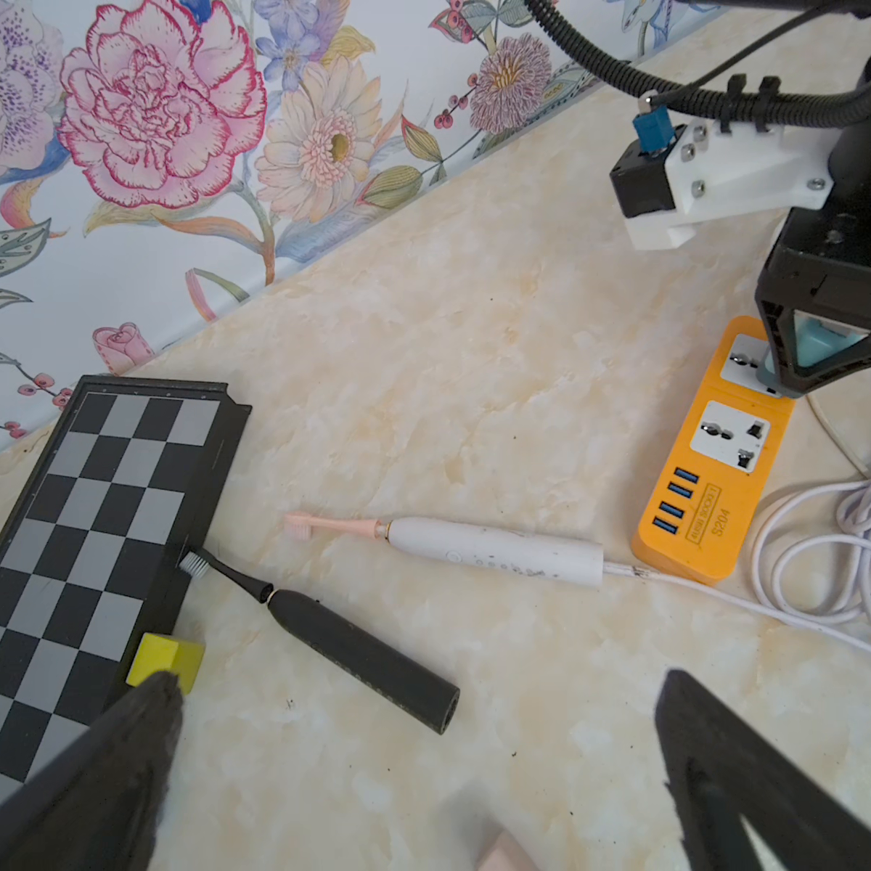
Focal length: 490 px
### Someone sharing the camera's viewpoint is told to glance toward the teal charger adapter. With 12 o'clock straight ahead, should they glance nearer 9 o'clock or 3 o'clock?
3 o'clock.

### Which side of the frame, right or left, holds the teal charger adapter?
Right.

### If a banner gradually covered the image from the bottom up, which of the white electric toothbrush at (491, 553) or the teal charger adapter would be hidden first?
The white electric toothbrush.

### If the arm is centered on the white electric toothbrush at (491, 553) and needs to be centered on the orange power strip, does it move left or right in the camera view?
Right.

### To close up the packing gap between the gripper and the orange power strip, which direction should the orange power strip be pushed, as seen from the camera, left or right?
Left.

